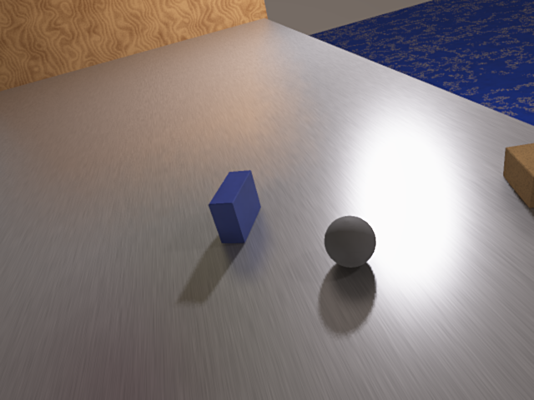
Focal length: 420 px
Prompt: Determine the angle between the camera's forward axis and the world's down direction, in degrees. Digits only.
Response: 59

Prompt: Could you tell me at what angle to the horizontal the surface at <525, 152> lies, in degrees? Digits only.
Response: 0

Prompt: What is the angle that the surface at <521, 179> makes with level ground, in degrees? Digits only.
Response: 90

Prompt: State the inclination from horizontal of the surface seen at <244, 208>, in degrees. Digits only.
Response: 90

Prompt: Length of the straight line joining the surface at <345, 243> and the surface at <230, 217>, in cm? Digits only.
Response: 12.1

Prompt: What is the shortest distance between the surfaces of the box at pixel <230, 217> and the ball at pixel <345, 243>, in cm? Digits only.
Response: 8.9

